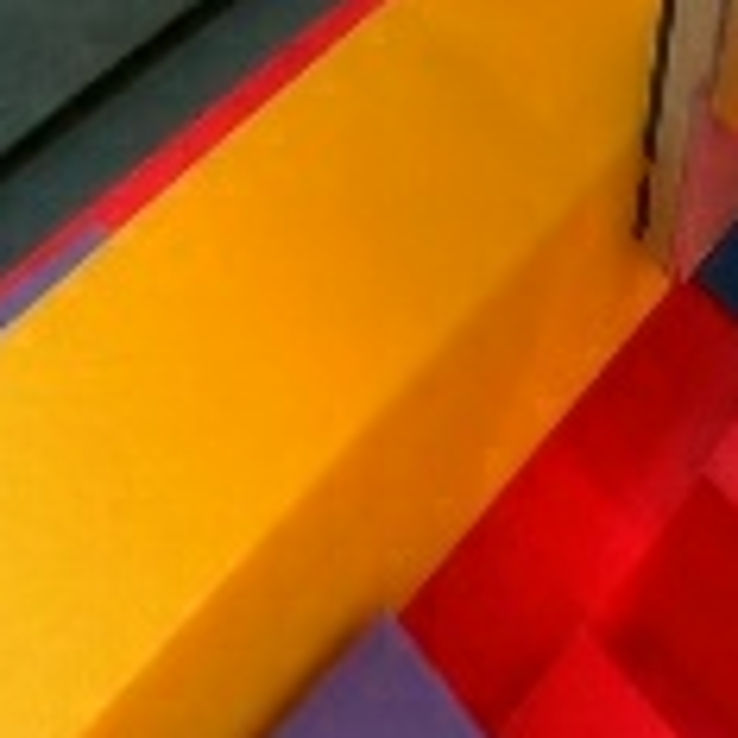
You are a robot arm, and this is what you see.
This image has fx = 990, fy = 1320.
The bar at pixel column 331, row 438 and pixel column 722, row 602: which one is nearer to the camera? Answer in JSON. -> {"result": "bar at pixel column 331, row 438"}
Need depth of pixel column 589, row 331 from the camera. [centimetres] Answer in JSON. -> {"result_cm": 13.6}
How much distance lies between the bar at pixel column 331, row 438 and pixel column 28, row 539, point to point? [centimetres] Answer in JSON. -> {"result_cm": 3.1}
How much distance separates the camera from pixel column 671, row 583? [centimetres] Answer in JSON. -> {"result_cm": 20.8}
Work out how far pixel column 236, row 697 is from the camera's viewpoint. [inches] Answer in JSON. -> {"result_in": 4.4}
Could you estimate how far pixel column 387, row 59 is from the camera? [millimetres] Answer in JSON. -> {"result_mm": 130}
